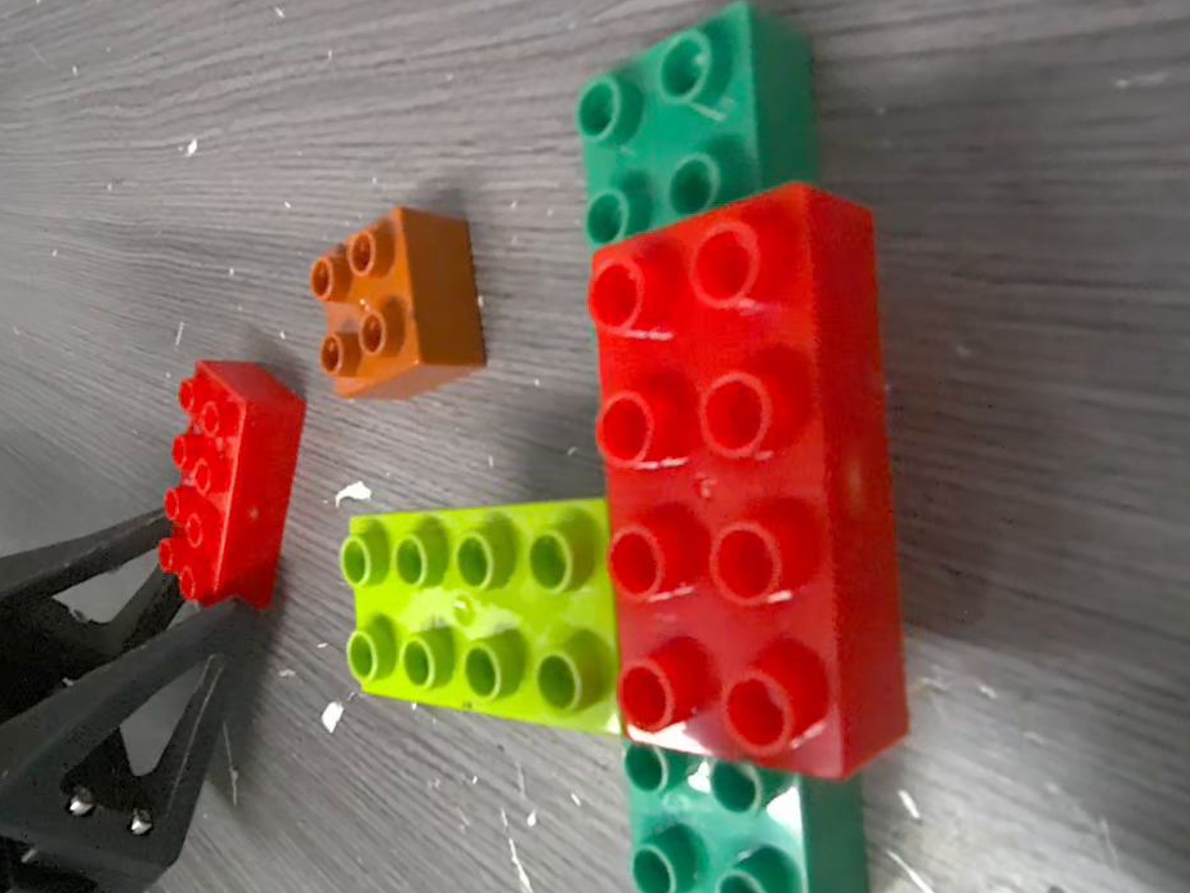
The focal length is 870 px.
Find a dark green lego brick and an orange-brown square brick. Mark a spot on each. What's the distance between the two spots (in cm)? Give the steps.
Dark green lego brick: at (750, 844), depth ≈ 12.9 cm
Orange-brown square brick: at (398, 297), depth ≈ 18.4 cm
Gap in the image plane ≈ 10.7 cm
Depth gap = 18.4 − 12.9 = 5.5 cm
Total distance = √(gap in the image plane² + depth gap²) = √(10.7² + 5.5²) = 12.0 cm
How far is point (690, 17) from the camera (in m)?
0.151
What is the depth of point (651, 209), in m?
0.136
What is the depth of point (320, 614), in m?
0.252
